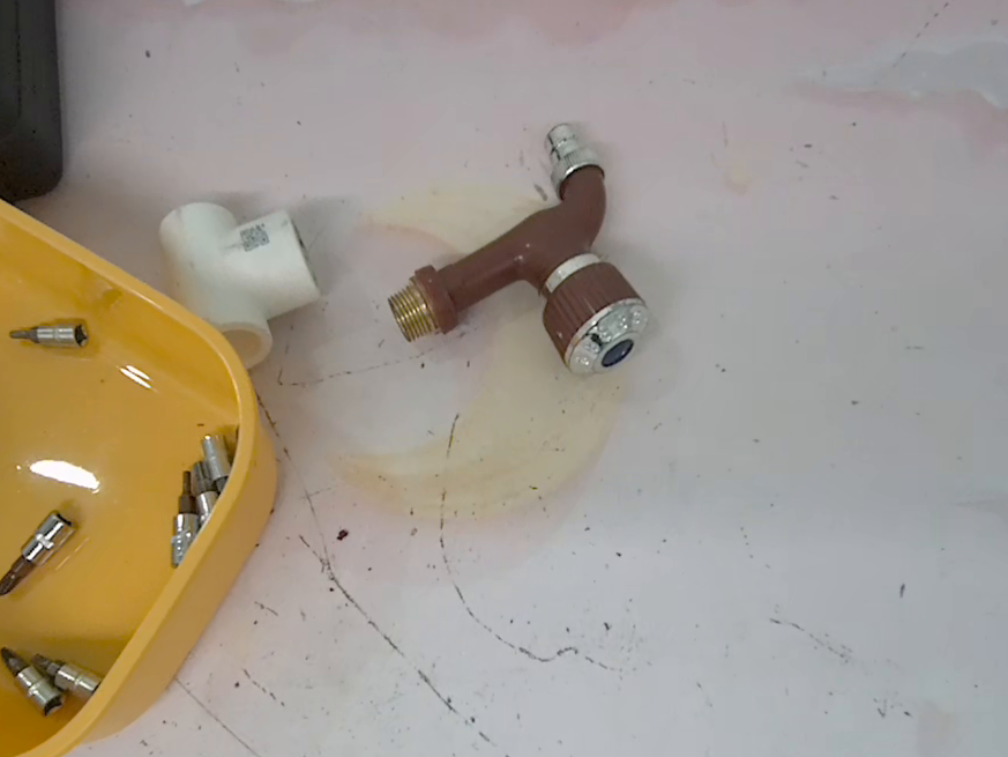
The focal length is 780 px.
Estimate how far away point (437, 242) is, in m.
0.354
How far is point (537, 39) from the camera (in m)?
0.379
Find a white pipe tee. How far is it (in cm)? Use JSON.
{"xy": [240, 269], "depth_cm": 31.6}
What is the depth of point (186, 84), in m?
0.384
